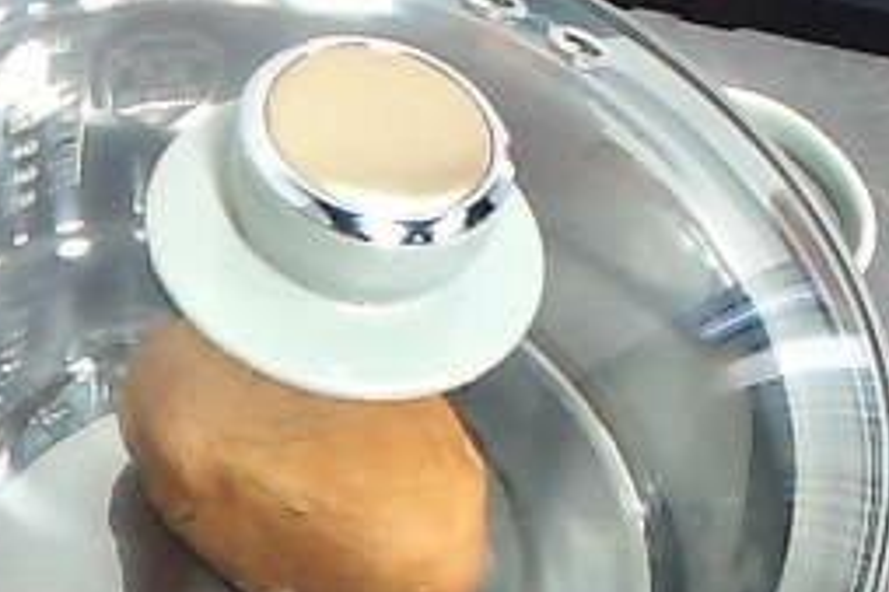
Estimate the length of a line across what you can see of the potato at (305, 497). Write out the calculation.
Actual span ≈ 8.4 cm
Edges: (127, 445), (487, 550)
Span in the image = √((487 − 127)² + (550 − 445)²) = 375 px
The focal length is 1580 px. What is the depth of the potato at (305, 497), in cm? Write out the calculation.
Depth = focal length × actual span / span in the image = 1580 × 8.4 / 375 = 35.4 cm
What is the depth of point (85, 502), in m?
0.387
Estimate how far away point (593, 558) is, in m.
0.418
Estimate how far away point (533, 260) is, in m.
0.296
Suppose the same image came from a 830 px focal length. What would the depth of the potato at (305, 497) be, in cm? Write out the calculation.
Depth = focal length × actual span / span in the image = 830 × 8.4 / 375 = 18.6 cm
